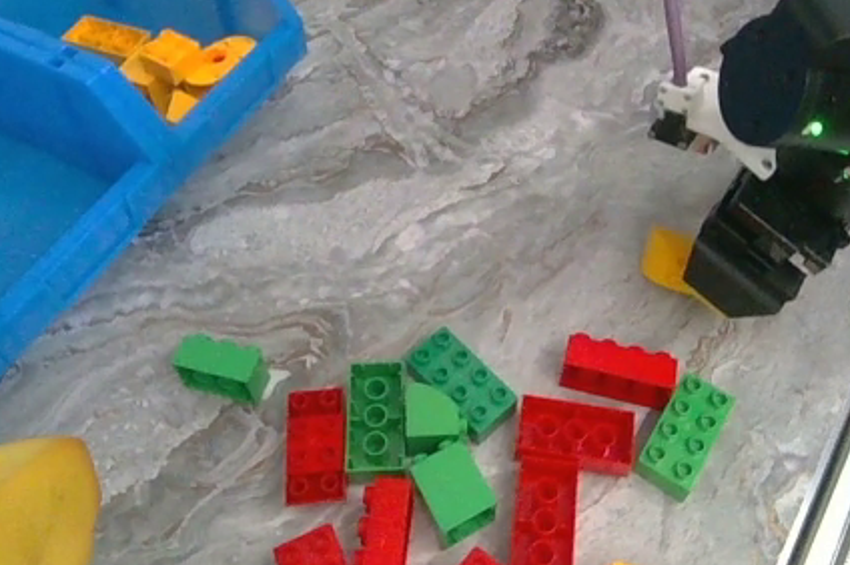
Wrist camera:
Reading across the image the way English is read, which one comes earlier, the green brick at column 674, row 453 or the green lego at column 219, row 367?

the green lego

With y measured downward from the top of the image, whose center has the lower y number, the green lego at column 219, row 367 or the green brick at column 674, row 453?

the green lego

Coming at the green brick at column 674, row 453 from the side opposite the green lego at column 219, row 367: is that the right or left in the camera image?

right

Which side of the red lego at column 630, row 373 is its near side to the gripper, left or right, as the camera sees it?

left

